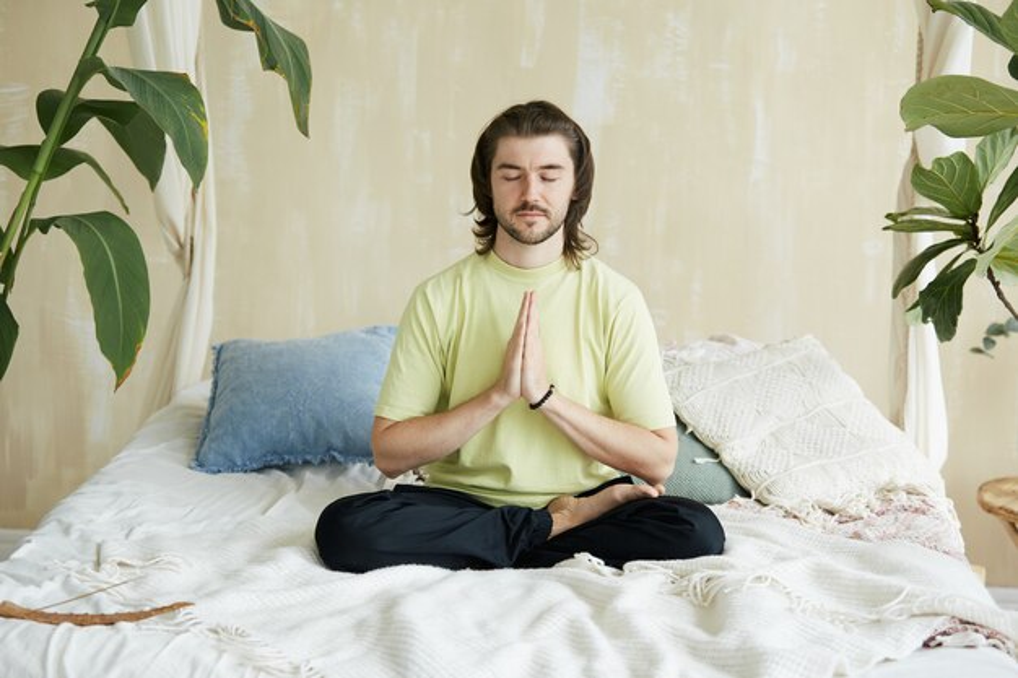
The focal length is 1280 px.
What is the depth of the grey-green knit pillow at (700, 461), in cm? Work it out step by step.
Edges: (677, 430), (750, 496)
True size ≈ 20.9 cm
Size in pixels = √((750 - 677)² + (496 - 430)²) = 98 px
Depth = focal length · true size / size in pixels = 1280 · 20.9 / 98 = 273.0 cm
